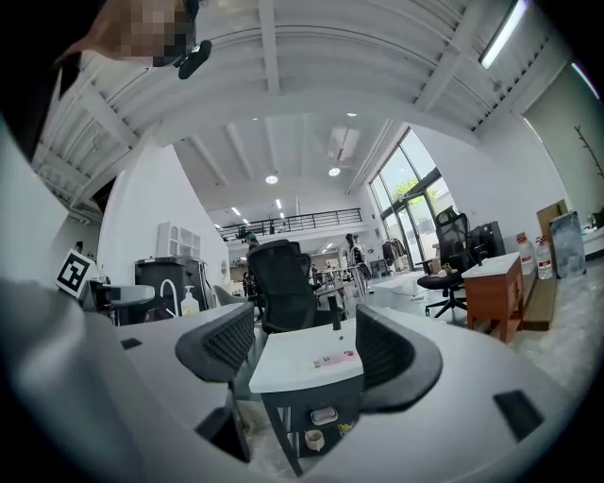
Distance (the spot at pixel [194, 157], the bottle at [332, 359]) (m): 7.41
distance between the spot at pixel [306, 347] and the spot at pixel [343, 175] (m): 7.56
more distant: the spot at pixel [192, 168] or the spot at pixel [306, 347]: spot at pixel [192, 168]
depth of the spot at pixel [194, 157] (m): 4.71
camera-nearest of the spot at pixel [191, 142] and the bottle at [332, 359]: bottle at [332, 359]
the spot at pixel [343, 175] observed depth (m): 6.83
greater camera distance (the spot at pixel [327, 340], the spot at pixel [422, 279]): spot at pixel [422, 279]
